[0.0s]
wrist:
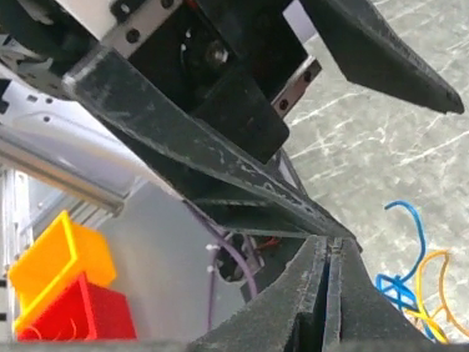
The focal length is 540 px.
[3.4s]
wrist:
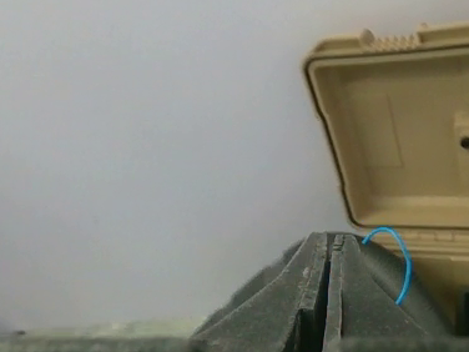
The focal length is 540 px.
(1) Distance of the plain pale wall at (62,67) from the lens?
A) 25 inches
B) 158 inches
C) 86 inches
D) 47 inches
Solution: A
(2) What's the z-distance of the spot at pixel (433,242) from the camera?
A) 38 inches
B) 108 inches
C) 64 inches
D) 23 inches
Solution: D
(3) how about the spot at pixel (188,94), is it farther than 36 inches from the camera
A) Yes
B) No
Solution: B
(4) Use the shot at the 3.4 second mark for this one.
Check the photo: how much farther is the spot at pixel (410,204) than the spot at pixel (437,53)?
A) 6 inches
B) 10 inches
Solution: A
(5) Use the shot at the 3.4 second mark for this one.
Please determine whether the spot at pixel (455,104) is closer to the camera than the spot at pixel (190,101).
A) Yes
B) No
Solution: A
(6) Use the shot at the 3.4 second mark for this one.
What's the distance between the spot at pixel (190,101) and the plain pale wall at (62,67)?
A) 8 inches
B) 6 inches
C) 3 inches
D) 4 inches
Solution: B
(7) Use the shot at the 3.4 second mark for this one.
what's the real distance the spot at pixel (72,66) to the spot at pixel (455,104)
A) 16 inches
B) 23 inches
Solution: A
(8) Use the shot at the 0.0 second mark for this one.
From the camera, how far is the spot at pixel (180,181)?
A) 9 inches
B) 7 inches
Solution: A
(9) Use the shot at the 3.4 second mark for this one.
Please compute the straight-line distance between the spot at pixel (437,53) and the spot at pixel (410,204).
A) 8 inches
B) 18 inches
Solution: A
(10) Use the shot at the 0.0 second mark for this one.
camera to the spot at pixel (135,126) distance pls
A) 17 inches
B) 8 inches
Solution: B
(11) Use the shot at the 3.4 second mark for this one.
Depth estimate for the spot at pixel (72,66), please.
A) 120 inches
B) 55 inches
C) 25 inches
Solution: C
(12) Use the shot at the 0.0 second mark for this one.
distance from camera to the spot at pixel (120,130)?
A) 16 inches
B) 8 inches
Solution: B
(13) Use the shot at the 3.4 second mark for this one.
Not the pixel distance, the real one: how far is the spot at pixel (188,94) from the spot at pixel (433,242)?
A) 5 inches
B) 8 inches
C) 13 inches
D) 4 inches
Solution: C
